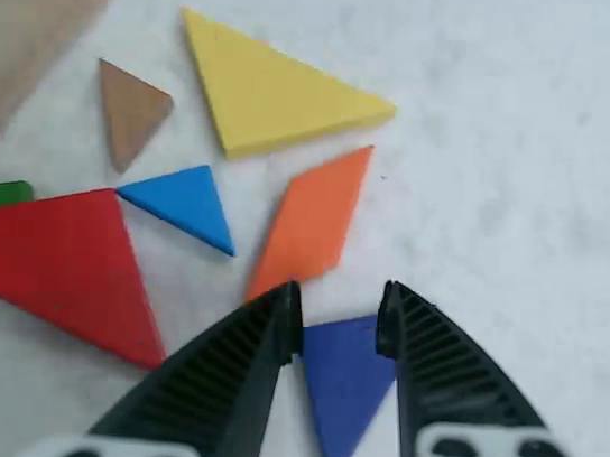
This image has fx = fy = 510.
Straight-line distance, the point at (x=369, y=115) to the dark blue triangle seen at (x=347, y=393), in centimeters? 10.2 cm
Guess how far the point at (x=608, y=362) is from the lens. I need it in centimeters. 17.4 cm
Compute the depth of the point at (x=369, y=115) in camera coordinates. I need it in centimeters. 19.6 cm
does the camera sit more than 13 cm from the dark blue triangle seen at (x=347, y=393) yep
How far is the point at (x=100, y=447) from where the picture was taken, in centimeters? 7.6 cm
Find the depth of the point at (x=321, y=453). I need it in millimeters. 163 mm
